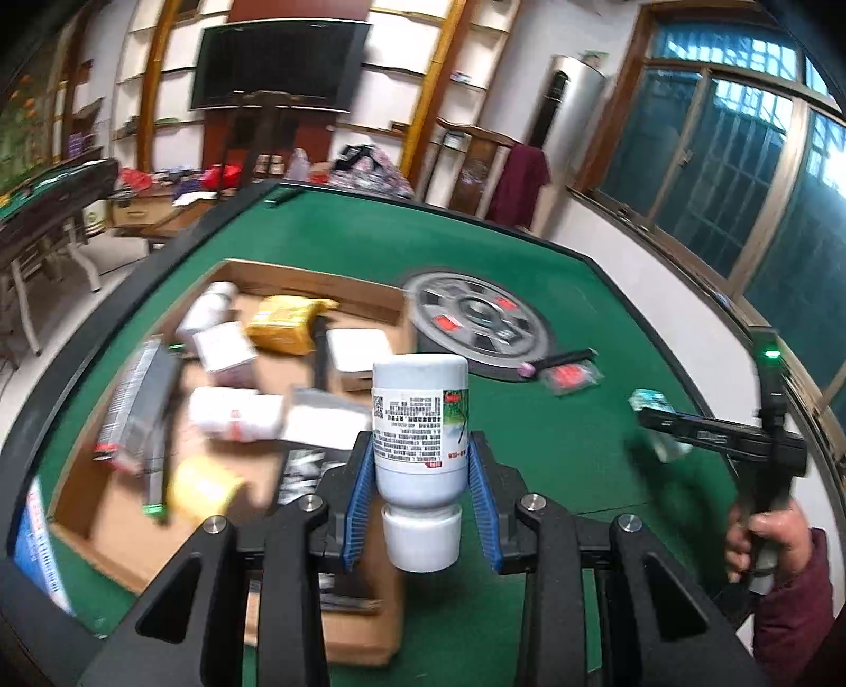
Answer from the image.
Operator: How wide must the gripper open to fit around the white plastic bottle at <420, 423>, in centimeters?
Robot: 3.0 cm
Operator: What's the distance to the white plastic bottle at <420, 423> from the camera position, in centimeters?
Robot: 9.6 cm
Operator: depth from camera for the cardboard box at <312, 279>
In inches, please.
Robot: 12.1 in
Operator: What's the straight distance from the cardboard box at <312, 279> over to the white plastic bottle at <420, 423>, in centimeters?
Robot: 25.7 cm
